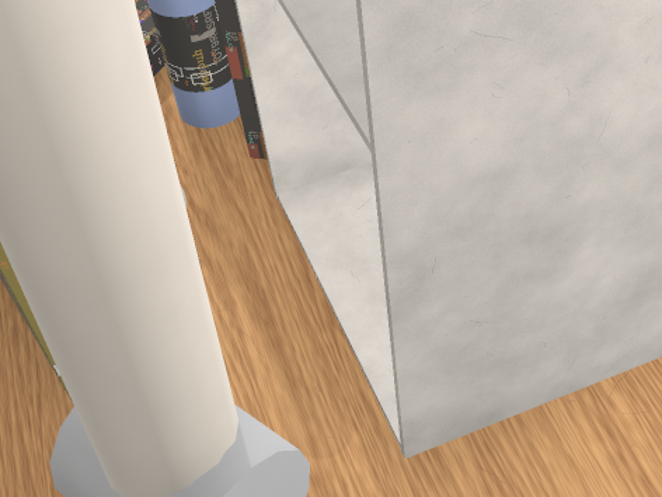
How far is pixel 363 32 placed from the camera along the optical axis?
15.46 inches

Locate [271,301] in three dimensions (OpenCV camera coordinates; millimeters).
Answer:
(-44, 39, 735)

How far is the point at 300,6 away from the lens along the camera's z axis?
521 mm

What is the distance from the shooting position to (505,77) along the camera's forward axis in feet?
1.433

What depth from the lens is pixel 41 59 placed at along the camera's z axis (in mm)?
269

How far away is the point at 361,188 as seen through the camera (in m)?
0.795

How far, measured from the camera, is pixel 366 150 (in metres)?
0.804

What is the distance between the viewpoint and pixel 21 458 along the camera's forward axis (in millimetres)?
668

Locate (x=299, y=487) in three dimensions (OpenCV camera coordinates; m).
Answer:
(-0.015, 0.114, 0.474)

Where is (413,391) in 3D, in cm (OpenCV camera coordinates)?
(4.8, 8.4, 58.4)

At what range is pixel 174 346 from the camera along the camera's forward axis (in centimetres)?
36.8

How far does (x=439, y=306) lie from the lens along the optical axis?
536mm
